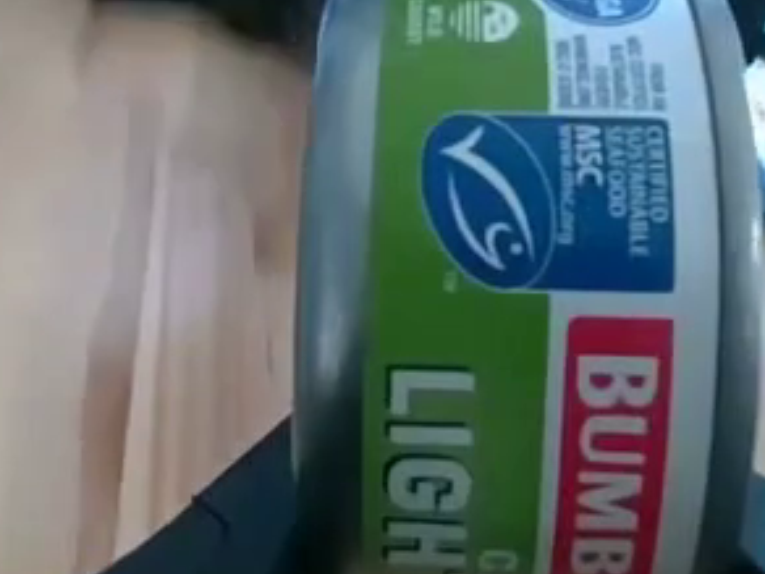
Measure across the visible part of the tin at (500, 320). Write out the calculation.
True size ~ 3.4 cm
Opposite edges: (296, 315), (754, 327)
Apparent size = sqrt((754 - 296)**2 + (327 - 315)**2) = 458 px
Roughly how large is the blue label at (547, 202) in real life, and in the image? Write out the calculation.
True size ~ 1.8 cm
Opposite edges: (424, 200), (668, 204)
Apparent size = sqrt((668 - 424)**2 + (204 - 200)**2) = 244 px
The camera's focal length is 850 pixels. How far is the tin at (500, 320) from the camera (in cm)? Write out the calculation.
Distance = focal length * true size / apparent size = 850 * 3.4 / 458 = 6.3 cm
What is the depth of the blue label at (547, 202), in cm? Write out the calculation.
Distance = focal length * true size / apparent size = 850 * 1.8 / 244 = 6.3 cm
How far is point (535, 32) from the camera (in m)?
0.069
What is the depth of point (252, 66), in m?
0.479
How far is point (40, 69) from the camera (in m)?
0.394
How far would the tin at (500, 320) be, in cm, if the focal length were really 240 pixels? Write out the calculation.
Distance = focal length * true size / apparent size = 240 * 3.4 / 458 = 1.8 cm
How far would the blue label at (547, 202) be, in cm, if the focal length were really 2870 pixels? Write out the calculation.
Distance = focal length * true size / apparent size = 2870 * 1.8 / 244 = 21.2 cm
